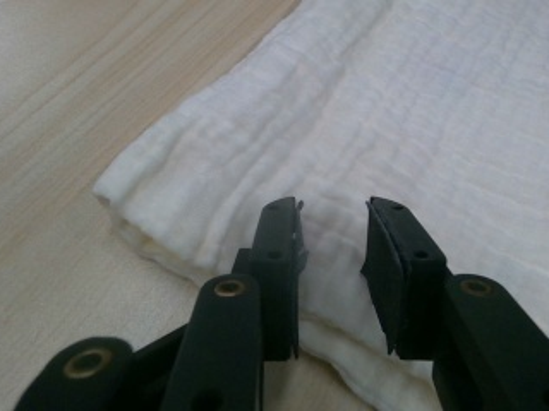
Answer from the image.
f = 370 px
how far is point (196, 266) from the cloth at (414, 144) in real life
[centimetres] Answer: 8.5
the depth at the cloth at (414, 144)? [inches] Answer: 5.0
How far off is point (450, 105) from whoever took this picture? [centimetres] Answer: 14.8
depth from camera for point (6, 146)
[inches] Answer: 4.7
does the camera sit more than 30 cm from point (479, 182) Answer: No
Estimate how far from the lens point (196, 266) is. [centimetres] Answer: 9.1
